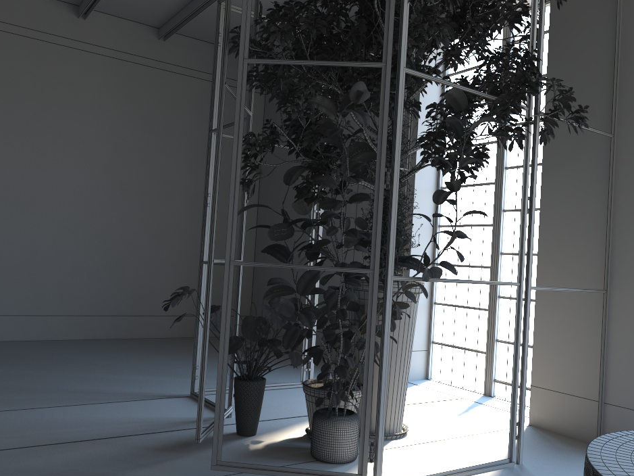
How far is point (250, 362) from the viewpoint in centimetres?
403

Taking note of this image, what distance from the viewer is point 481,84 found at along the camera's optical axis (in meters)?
4.54

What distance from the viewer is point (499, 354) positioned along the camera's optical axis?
5.76m

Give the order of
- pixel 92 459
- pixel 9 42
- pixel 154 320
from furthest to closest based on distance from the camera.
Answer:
pixel 154 320, pixel 9 42, pixel 92 459

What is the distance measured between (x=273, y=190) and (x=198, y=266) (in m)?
1.57

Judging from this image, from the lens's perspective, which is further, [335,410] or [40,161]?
[40,161]

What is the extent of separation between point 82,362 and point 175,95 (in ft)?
13.3

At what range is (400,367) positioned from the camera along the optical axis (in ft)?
13.7

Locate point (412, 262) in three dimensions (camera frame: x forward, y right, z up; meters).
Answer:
(3.87, 0.62, -0.16)

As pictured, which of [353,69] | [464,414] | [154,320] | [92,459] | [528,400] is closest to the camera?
[92,459]

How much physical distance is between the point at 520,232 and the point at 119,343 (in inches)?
225

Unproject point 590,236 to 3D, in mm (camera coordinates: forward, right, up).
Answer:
(4456, 2051, 8)

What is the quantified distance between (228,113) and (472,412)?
585 cm

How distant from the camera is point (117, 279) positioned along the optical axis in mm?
8132

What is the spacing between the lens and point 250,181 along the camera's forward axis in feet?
12.8

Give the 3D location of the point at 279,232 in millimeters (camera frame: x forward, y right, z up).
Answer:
(4133, -255, 39)

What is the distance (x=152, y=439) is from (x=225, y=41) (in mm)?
2544

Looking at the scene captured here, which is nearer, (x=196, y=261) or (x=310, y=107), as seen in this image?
(x=310, y=107)

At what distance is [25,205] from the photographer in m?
7.51

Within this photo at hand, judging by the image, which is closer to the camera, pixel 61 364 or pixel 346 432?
pixel 346 432

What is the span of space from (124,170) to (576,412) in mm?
6314

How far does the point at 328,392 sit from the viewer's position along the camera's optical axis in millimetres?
3770

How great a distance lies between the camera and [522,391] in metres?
3.76
